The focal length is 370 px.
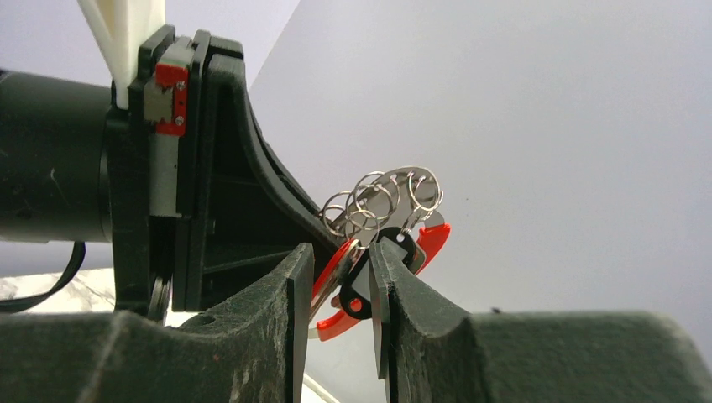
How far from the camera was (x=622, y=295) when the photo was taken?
24.76 inches

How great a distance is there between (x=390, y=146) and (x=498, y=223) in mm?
261

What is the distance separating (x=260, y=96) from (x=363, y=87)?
254 millimetres

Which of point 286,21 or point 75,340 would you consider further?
point 286,21

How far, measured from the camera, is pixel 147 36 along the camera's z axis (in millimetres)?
101

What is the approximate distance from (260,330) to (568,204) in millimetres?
707

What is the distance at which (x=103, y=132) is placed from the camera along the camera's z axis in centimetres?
11.3

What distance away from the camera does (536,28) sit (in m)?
0.68

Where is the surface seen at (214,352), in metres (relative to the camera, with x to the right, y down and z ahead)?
(-0.019, 0.020, 0.048)

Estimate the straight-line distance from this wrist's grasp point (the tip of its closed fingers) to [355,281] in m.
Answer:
0.03

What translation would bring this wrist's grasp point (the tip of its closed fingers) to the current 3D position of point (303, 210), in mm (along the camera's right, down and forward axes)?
(-17, -16, 8)

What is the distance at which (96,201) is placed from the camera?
0.11 m

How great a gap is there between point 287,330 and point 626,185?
72.8 cm

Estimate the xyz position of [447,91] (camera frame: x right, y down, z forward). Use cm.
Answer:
(17.6, -22.3, 72.2)

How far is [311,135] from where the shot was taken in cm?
80.8

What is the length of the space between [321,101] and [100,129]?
723mm

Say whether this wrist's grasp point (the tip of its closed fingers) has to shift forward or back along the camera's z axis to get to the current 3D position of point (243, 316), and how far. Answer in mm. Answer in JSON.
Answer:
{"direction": "back", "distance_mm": 74}

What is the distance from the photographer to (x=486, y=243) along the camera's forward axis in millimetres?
690

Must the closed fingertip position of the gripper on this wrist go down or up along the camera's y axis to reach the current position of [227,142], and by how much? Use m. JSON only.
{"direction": "up", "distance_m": 0.038}

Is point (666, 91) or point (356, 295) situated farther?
point (666, 91)

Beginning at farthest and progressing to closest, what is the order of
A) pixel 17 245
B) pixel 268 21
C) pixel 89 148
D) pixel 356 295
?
pixel 268 21
pixel 17 245
pixel 356 295
pixel 89 148

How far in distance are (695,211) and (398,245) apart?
0.70 meters

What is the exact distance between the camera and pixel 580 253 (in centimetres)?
64.7

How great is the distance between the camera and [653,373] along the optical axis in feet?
0.10

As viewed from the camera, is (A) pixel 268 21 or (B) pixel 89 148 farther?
(A) pixel 268 21

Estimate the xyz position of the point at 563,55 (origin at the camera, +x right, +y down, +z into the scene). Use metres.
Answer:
(0.375, -0.271, 0.659)

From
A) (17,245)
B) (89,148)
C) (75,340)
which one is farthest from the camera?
(17,245)
